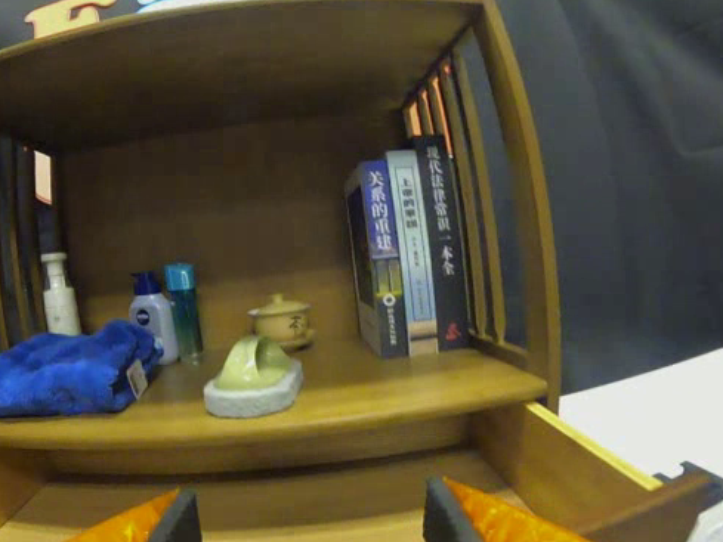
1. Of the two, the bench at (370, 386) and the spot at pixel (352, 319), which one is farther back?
The spot at pixel (352, 319), by depth.
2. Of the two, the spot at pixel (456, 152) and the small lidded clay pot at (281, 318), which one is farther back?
The small lidded clay pot at (281, 318), by depth.
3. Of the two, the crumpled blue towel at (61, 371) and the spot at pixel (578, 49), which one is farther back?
The spot at pixel (578, 49), by depth.
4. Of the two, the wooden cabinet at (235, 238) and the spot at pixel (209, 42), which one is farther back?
The wooden cabinet at (235, 238), by depth.
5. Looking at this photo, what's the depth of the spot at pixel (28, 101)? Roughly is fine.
The depth is 43 cm.
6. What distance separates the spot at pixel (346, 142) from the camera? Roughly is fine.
73 cm, roughly.
